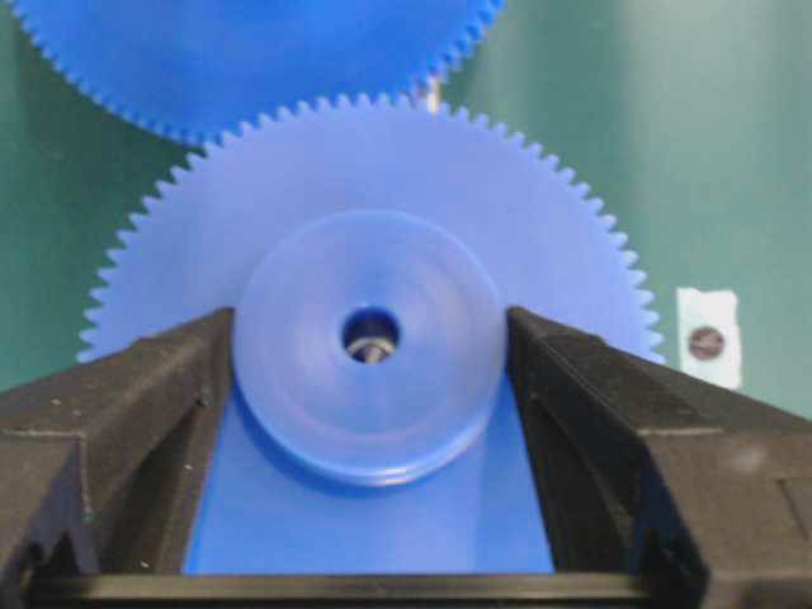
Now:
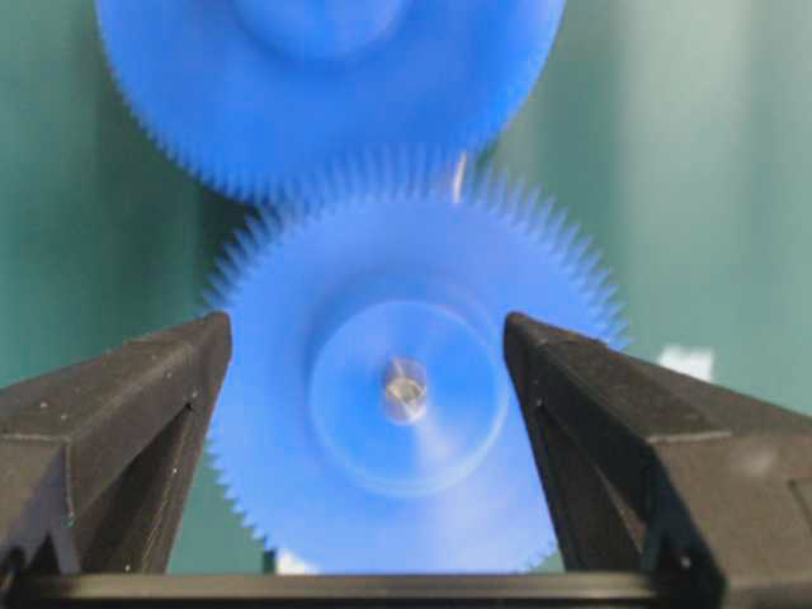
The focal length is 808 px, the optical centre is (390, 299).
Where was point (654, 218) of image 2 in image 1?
[663, 135]
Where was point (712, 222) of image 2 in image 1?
[731, 136]
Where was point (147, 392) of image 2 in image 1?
on the gripper
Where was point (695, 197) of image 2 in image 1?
[712, 107]
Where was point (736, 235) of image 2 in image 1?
[759, 150]
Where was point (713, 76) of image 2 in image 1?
out of view
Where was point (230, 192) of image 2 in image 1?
[164, 129]
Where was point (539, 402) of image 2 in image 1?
on the gripper
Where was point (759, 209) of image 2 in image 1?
[787, 118]
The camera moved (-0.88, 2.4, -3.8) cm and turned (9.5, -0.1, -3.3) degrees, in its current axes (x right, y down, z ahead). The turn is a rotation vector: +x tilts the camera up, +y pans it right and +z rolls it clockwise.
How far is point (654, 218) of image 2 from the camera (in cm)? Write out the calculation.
Same point in image 1: (663, 135)
Lens distortion: small
Without the rotation = (663, 135) rotated by (-9.5, 0.1, 3.3) degrees = (665, 287)
Shift in y = 287 − 218 = 69 px
Pixels from centre = 287 − 299 = -12 px
Depth = (focal length × move down − pixels from centre × move ahead) ÷ shift = (808 × 2.4 − (-12) × (-3.8)) ÷ 69 = (1939.2 − 45.6) ÷ 69 = 1893.6 ÷ 69 = 27.4 cm
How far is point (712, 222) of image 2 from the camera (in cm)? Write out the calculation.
Same point in image 1: (731, 136)
Lens distortion: small
Without the rotation = (731, 136) rotated by (-9.5, 0.1, 3.3) degrees = (732, 291)
Shift in y = 291 − 222 = 69 px
Pixels from centre = 291 − 299 = -8 px
Depth = (focal length × move down − pixels from centre × move ahead) ÷ shift = (808 × 2.4 − (-8) × (-3.8)) ÷ 69 = (1939.2 − 30.4) ÷ 69 = 1908.8 ÷ 69 = 27.7 cm
